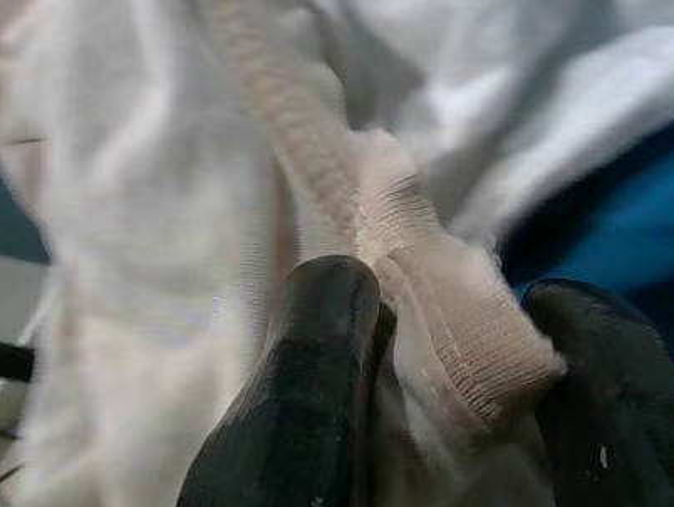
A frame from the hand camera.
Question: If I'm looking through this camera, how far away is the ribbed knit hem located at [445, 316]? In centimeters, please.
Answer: 8.2 cm.

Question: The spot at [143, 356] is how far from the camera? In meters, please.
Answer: 0.126 m.

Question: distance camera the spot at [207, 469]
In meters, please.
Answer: 0.065 m.

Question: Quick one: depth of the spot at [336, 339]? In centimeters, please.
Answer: 7.2 cm.

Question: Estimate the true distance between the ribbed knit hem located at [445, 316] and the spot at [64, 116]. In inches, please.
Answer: 3.5 in.

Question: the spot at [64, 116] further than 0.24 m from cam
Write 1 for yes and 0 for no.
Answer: 0

